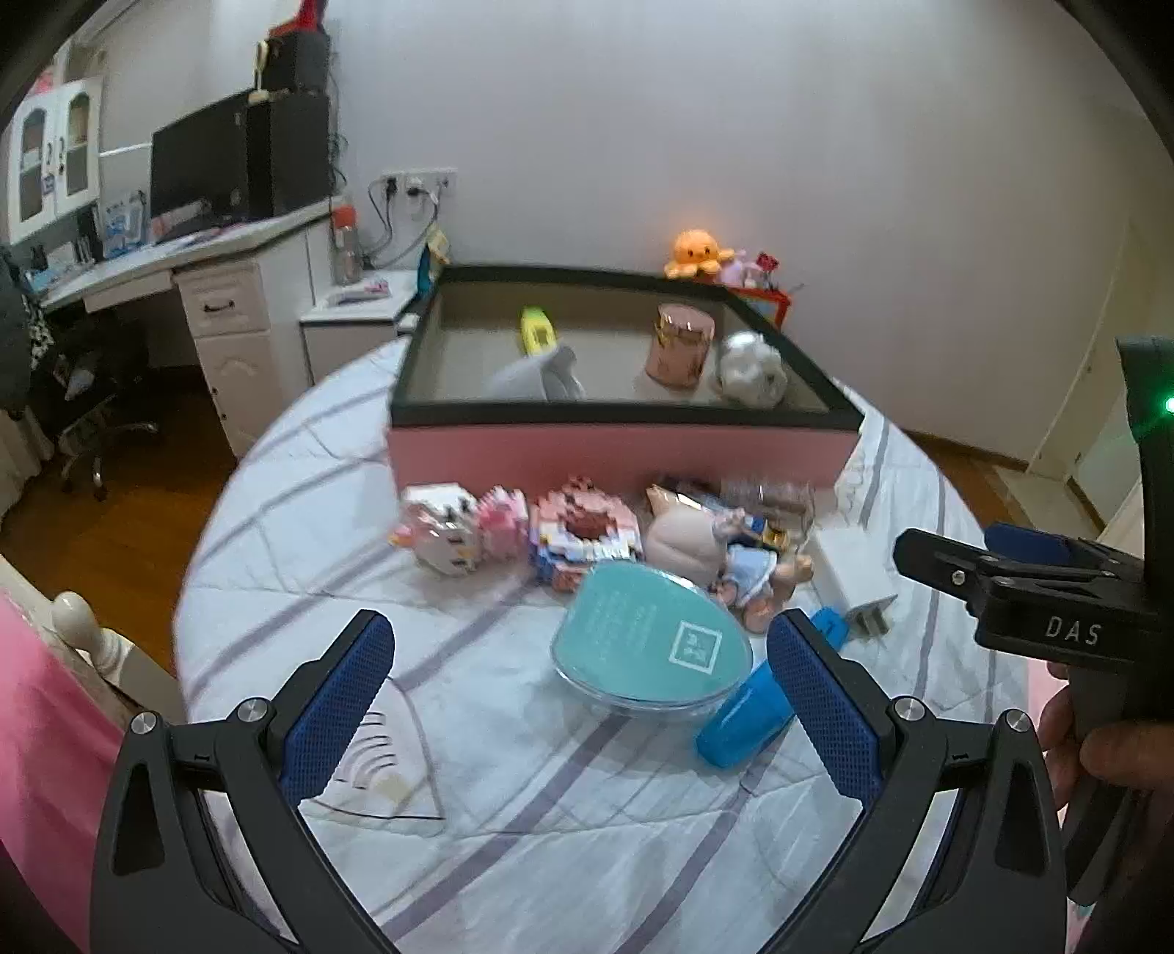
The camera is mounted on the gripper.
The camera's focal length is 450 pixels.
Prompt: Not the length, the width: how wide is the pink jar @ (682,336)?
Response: Approx. 4.2 cm.

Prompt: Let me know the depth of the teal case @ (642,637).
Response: Approx. 14.7 cm.

